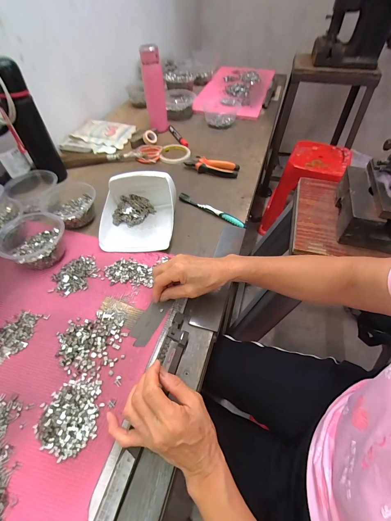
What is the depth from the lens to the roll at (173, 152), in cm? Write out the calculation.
Edges: (160, 154), (190, 154)
True span parallel to the image plane ≈ 9.3 cm
Apparent span = 190 - 160 = 30 px
Focal length ≈ 250 px
Depth = focal length * true span / apparent span = 250 * 9.3 / 30 = 77.5 cm
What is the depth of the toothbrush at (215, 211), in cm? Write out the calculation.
Edges: (179, 195), (245, 226)
True span parallel to the image plane ≈ 17.3 cm
Apparent span = sqrt((245 - 179)^2 + (226 - 195)^2) = 73 px
Depth = focal length * true span / apparent span = 250 * 17.3 / 73 = 59.2 cm
